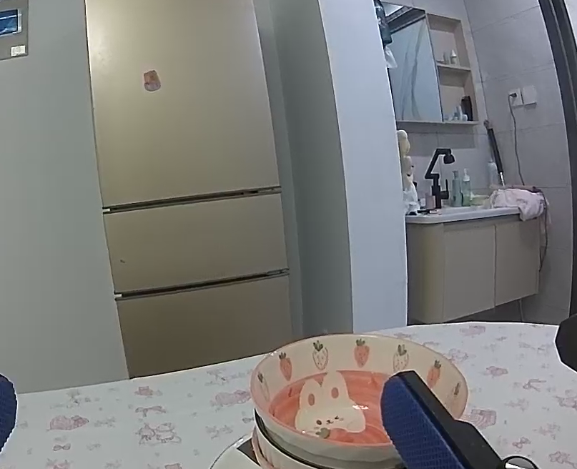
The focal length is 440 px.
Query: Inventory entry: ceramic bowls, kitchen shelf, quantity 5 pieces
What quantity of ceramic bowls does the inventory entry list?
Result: The entry lists 5 pieces.
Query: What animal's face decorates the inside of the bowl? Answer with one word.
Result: Rabbit
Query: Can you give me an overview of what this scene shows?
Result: This is a home interior seen from just above a table with a patterned white cloth, where a decorated bowl sits on other stacked dishes near dark blue gripper parts. Behind the table stands a tall gold-toned fridge against pale walls. On the right is a washing area with a sink cabinet, a black tap, bottles and a mirrored cabinet.
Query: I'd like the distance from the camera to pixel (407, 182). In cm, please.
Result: 167 centimetres
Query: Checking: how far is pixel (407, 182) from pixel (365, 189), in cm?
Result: 27 centimetres
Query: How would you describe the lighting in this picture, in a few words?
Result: Indoor, soft and fairly even
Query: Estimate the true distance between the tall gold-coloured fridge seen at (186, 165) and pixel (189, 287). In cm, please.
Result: 35 centimetres
